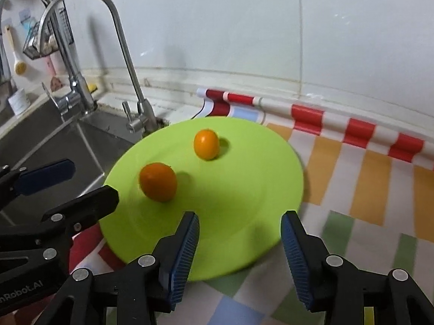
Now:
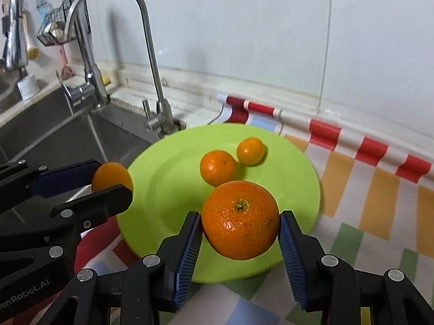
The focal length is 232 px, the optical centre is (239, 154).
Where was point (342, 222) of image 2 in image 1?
[330, 210]
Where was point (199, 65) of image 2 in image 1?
[179, 61]
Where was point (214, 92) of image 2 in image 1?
[194, 87]
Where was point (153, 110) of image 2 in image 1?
[134, 111]
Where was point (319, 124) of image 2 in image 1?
[301, 108]
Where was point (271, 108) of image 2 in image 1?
[251, 97]
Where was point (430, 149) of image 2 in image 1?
[422, 126]
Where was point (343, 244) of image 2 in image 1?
[332, 233]
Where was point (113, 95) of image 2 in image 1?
[99, 101]
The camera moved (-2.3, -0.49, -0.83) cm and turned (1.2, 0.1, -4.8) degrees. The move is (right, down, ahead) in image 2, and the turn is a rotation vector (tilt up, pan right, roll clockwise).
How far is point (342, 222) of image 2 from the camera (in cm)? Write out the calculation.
In image 1: (330, 210)
Lens distortion: too large to triangulate
Estimated depth ≈ 21.7 cm
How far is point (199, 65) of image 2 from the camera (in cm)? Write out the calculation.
In image 1: (179, 61)
Lens distortion: too large to triangulate
Estimated depth ≈ 38.5 cm
